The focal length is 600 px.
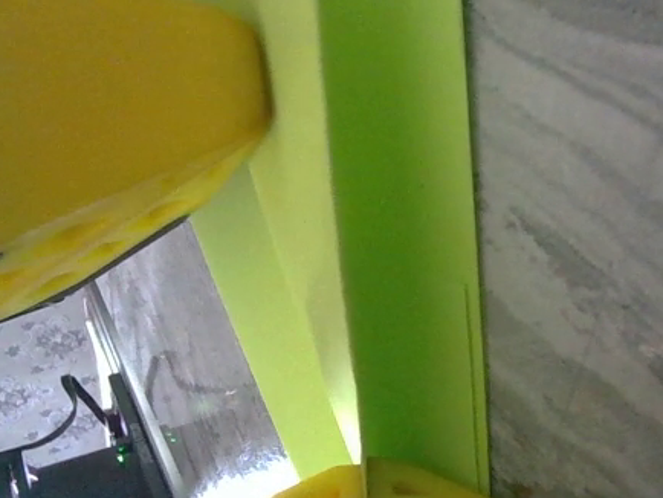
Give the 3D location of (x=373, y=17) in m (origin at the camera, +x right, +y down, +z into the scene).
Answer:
(0.005, -0.027, 0.071)

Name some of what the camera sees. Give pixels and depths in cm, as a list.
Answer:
- grip (388,203): 7.7 cm

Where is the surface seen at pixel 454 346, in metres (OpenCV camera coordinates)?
(0.016, 0.013, 0.077)

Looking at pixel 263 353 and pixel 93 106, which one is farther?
pixel 263 353

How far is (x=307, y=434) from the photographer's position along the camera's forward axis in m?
0.117

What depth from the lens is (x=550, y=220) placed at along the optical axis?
6.2 cm

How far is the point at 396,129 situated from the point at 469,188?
0.012m

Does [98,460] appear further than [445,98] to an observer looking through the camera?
Yes

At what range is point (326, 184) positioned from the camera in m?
0.080

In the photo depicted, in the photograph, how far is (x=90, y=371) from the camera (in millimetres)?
703

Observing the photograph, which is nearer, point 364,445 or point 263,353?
point 364,445

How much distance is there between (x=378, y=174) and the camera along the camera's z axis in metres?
0.076

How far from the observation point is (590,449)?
6.2cm

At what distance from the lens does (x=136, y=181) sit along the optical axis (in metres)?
0.068

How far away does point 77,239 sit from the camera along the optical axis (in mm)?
77

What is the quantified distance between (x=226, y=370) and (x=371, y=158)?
0.420 ft

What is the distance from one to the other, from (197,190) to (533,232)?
0.160ft
